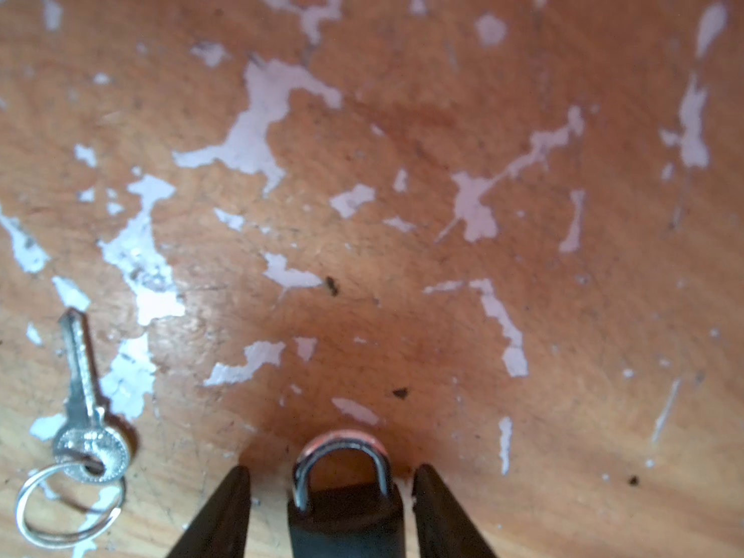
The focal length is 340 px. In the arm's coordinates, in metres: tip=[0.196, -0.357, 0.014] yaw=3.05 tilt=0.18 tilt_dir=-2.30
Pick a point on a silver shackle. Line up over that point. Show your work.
Silver shackle: at (342, 438)
Where the gripper would land: (326, 485)
Offset right in the picture ≈ 0.005 m
Offset up in the picture ≈ 0.012 m
Picture right, in the arm's axes = (cos(yaw), sin(yaw)) = (cos(3.05), sin(3.05)) = (-0.996, 0.091)
Picture up, in the arm's axes = (-sin(yaw), cos(yaw)) = (-0.091, -0.996)
Move = offset right * picture right + offset up * picture up = 0.005 * (-0.996, 0.091) + 0.012 * (-0.091, -0.996) = (-0.006, -0.011) m
New position = tip + move = (0.196, -0.357) + (-0.006, -0.011) = (0.190, -0.368) m
Length of the move = sqrt((-0.006)^2 + (-0.011)^2) = 0.013 m
Lined up already (within 0.02 m)? 0.013 < 0.02, so yes
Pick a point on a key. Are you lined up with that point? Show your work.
Key: at (88, 440)
Where the gripper would land: (326, 485)
Offset right in the picture ≈ -0.061 m
Offset up in the picture ≈ 0.017 m
Picture right, in the arm's axes = (cos(yaw), sin(yaw)) = (cos(3.05), sin(3.05)) = (-0.996, 0.091)
Picture up, in the arm's axes = (-sin(yaw), cos(yaw)) = (-0.091, -0.996)
Move = offset right * picture right + offset up * picture up = -0.061 * (-0.996, 0.091) + 0.017 * (-0.091, -0.996) = (0.059, -0.022) m
New position = tip + move = (0.196, -0.357) + (0.059, -0.022) = (0.255, -0.379) m
Length of the move = sqrt(0.059^2 + (-0.022)^2) = 0.063 m
Lined up (within 0.02 m)? 0.063 >= 0.02, so no
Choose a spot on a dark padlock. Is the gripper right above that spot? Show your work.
Dark padlock: at (345, 524)
Where the gripper would land: (326, 485)
Offset right in the picture ≈ 0.004 m
Offset up in the picture ≈ -0.005 m
Picture right, in the arm's axes = (cos(yaw), sin(yaw)) = (cos(3.05), sin(3.05)) = (-0.996, 0.091)
Picture up, in the arm's axes = (-sin(yaw), cos(yaw)) = (-0.091, -0.996)
Move = offset right * picture right + offset up * picture up = 0.004 * (-0.996, 0.091) + (-0.005) * (-0.091, -0.996) = (-0.004, 0.005) m
New position = tip + move = (0.196, -0.357) + (-0.004, 0.005) = (0.192, -0.352) m
Length of the move = sqrt((-0.004)^2 + 0.005^2) = 0.006 m
Lined up (within 0.02 m)? 0.006 < 0.02, so yes
